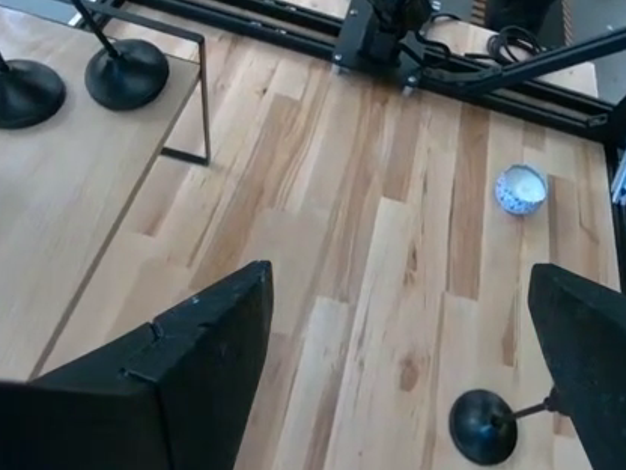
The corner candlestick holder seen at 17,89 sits 14.8 inches from the camera.
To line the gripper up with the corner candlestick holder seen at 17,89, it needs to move 11.0 inches to the left.
